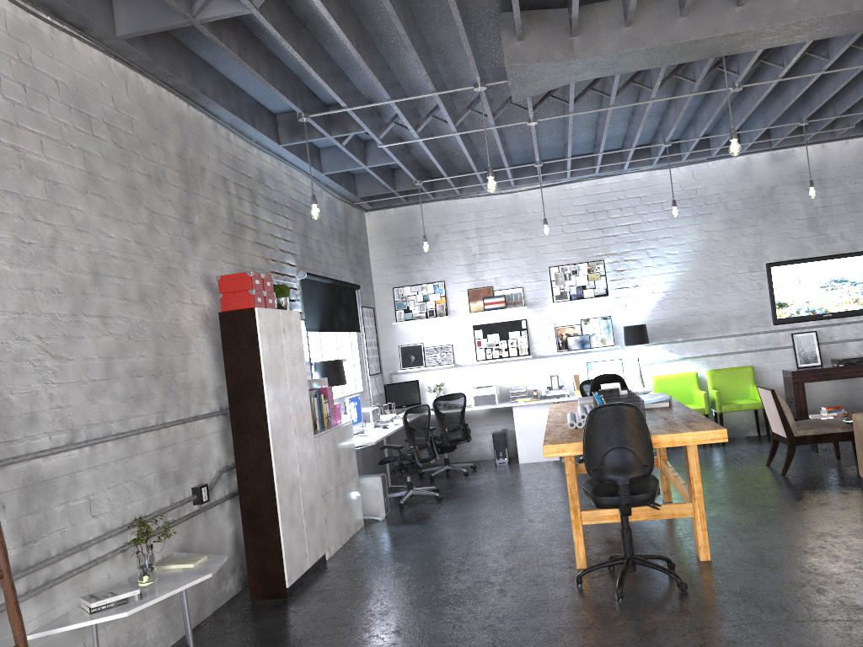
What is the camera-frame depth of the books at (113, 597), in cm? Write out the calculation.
Edge pixels: (81, 606), (139, 588)
Physical size across the line of sight ≈ 30.4 cm
Size in pixels = √((139 - 81)² + (606 - 588)²) = 61 px
Focal length ≈ 750 px
Distance from the camera = focal length × physical size / size in pixels = 750 × 30.4 / 61 = 373.8 cm
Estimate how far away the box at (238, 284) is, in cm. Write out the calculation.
Edge pixels: (218, 284), (264, 280)
Physical size across the line of sight ≈ 33.5 cm
Size in pixels = √((264 - 218)² + (284 - 280)²) = 46 px
Distance from the camera = focal length × physical size / size in pixels = 750 × 33.5 / 46 = 546.2 cm
